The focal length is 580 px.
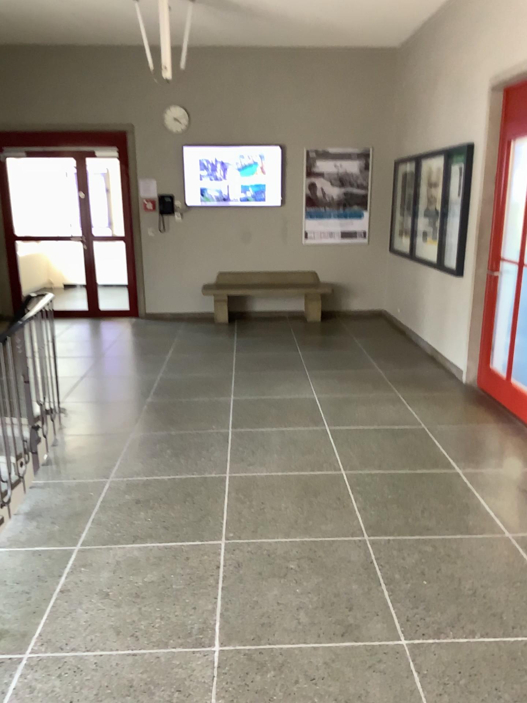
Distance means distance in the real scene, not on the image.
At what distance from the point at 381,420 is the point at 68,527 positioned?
2295 mm

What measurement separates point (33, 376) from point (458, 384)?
3411 millimetres

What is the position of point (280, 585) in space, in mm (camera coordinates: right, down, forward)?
(74, 1016, 2451)

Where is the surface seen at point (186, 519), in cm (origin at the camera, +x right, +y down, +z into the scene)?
(-39, 89, 297)

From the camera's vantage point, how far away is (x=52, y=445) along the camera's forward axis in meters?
3.85

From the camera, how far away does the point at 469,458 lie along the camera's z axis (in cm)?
361

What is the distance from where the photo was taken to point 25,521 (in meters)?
2.93

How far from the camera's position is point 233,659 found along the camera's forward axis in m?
2.07

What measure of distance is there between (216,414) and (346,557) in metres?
1.90

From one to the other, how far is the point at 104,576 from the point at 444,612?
1.42 m

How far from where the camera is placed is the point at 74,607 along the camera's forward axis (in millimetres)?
2336

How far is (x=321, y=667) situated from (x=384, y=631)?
0.98 feet

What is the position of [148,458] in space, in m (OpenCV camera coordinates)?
(-0.71, 0.72, 3.64)

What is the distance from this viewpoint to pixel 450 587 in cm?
242

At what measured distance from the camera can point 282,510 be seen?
9.98 ft

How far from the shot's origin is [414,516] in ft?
9.73

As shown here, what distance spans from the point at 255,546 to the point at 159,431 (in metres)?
1.53

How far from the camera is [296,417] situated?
4.28 metres
